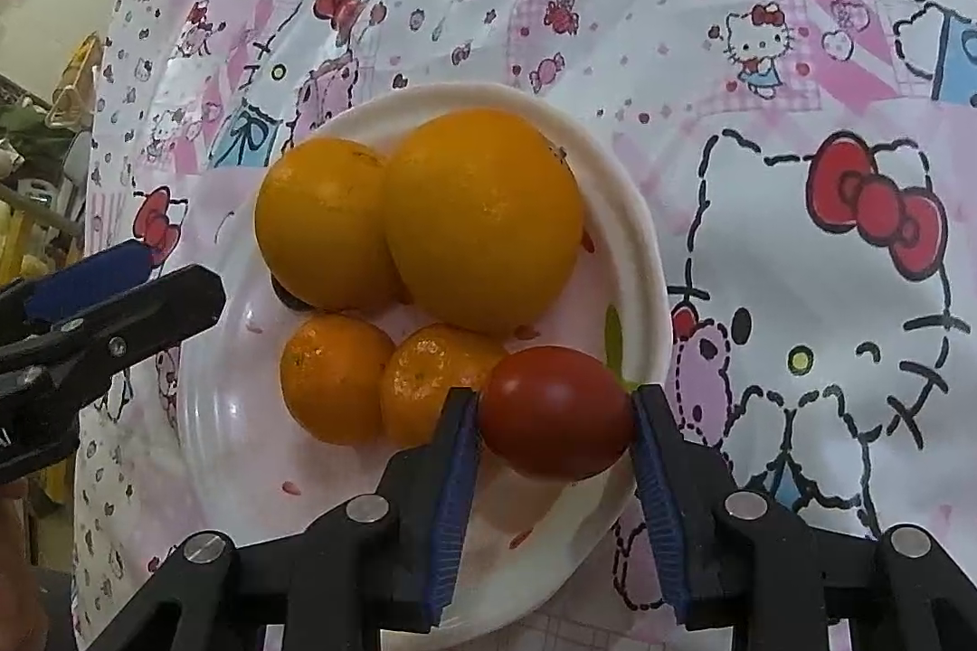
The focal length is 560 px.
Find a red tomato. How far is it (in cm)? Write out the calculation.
Location: (558, 412)
Edge pixels: (553, 480), (562, 346)
Size in pixels = sqrt((562 - 553)**2 + (480 - 346)**2) = 134 px
Physical size ~ 2.7 cm
Distance = focal length * physical size / size in pixels = 560 * 2.7 / 134 = 11.3 cm
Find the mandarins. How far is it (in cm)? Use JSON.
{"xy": [336, 381], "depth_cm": 16.0}
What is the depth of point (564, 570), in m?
0.12
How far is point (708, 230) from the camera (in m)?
0.15
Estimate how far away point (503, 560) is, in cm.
14.0
